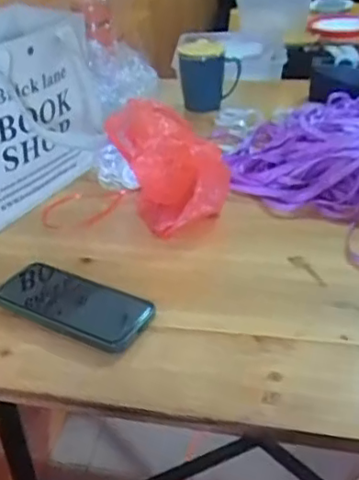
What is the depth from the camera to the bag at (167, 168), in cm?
75.3
